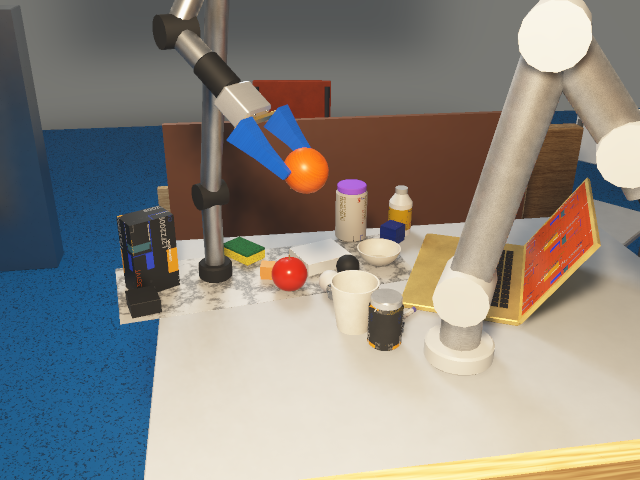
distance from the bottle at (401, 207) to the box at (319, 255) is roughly 0.26 m
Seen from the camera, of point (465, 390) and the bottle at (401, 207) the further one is the bottle at (401, 207).
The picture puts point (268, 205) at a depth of 1.98 m.
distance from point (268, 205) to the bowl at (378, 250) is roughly 0.55 m
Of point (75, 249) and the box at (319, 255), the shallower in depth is the box at (319, 255).
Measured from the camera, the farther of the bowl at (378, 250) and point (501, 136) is the bowl at (378, 250).
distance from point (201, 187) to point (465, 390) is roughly 0.64 m
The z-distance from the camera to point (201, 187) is 1.33 m.
